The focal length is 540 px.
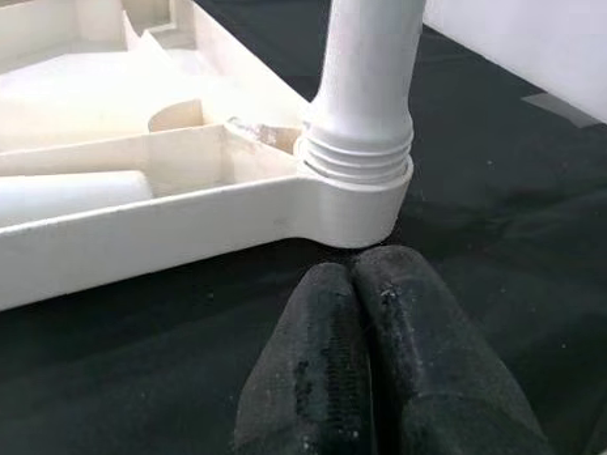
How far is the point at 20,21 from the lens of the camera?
37.6 centimetres

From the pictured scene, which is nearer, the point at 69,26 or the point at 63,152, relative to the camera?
the point at 63,152

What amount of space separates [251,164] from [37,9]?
0.243 meters

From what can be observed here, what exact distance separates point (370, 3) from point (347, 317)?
160mm

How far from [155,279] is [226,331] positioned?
0.044 metres

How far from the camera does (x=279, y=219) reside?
0.245 metres

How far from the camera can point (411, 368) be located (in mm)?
64

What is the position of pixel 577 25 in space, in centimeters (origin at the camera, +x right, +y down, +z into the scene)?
(22.6, -16.7, 42.4)

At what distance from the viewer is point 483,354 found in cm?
6.6

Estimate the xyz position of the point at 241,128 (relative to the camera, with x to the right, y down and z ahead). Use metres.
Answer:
(-0.029, -0.047, 0.251)

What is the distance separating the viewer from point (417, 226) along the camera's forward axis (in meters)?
0.288

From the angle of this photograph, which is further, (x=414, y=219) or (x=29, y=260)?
(x=414, y=219)

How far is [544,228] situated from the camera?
0.301 meters

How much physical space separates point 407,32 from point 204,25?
256mm

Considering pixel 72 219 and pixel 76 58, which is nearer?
pixel 72 219

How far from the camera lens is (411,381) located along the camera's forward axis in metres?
0.063

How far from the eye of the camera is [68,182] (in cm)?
22.6

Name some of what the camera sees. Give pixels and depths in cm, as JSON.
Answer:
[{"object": "socket", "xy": [351, 178], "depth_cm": 22.6}]
